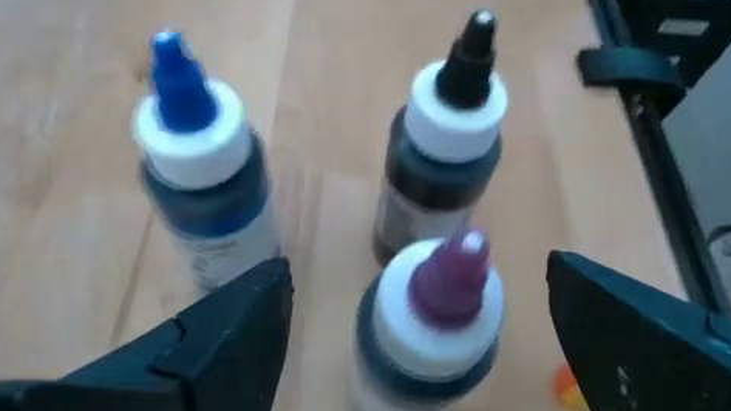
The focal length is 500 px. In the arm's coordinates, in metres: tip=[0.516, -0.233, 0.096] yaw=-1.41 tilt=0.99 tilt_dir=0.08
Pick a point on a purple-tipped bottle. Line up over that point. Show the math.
Purple-tipped bottle: at (431, 317)
Where the gripper would land: (416, 267)
Offset right in the picture ≈ 0.002 m
Offset up in the picture ≈ -0.012 m
Picture right, in the arm's axes = (cos(yaw), sin(yaw)) = (cos(-1.41), sin(-1.41)) = (0.160, -0.987)
Picture up, in the arm's axes = (-sin(yaw), cos(yaw)) = (0.987, 0.160)
Move = offset right * picture right + offset up * picture up = 0.002 * (0.160, -0.987) + (-0.012) * (0.987, 0.160) = (-0.012, -0.004) m
Goal = tip + move = (0.516, -0.233) + (-0.012, -0.004) = (0.504, -0.237) m
Length of the move = sqrt((-0.012)^2 + (-0.004)^2) = 0.013 m
Lined up before the move (within 0.02 m)? 0.013 < 0.02, so yes
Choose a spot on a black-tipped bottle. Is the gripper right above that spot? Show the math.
Black-tipped bottle: at (444, 129)
Where the gripper would land: (416, 267)
Offset right in the picture ≈ 0.009 m
Offset up in the picture ≈ 0.039 m
Picture right, in the arm's axes = (cos(yaw), sin(yaw)) = (cos(-1.41), sin(-1.41)) = (0.160, -0.987)
Picture up, in the arm's axes = (-sin(yaw), cos(yaw)) = (0.987, 0.160)
Move = offset right * picture right + offset up * picture up = 0.009 * (0.160, -0.987) + 0.039 * (0.987, 0.160) = (0.040, -0.003) m
Goal = tip + move = (0.516, -0.233) + (0.040, -0.003) = (0.556, -0.236) m
Length of the move = sqrt(0.040^2 + (-0.003)^2) = 0.040 m
Lined up (within 0.02 m)? 0.040 >= 0.02, so no
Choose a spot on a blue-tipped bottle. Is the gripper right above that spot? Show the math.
Blue-tipped bottle: at (195, 161)
Where the gripper would land: (416, 267)
Offset right in the picture ≈ -0.053 m
Offset up in the picture ≈ 0.026 m
Picture right, in the arm's axes = (cos(yaw), sin(yaw)) = (cos(-1.41), sin(-1.41)) = (0.160, -0.987)
Picture up, in the arm's axes = (-sin(yaw), cos(yaw)) = (0.987, 0.160)
Move = offset right * picture right + offset up * picture up = -0.053 * (0.160, -0.987) + 0.026 * (0.987, 0.160) = (0.017, 0.056) m
Goal = tip + move = (0.516, -0.233) + (0.017, 0.056) = (0.533, -0.177) m
Length of the move = sqrt(0.017^2 + 0.056^2) = 0.059 m
Lined up (within 0.02 m)? 0.059 >= 0.02, so no
